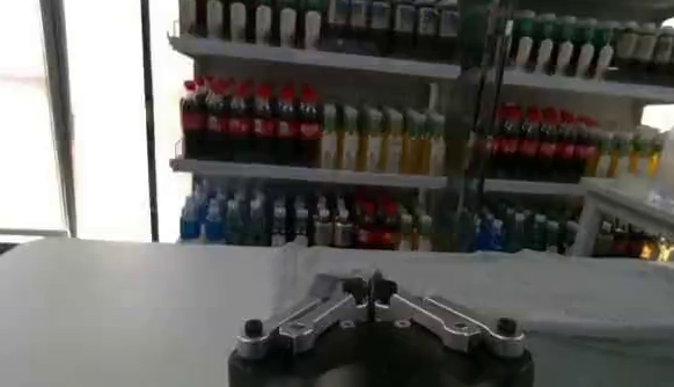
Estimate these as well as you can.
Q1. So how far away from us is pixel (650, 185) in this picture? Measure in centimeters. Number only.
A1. 99

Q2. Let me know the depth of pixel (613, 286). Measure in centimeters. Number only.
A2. 47

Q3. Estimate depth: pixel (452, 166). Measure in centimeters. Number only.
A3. 126

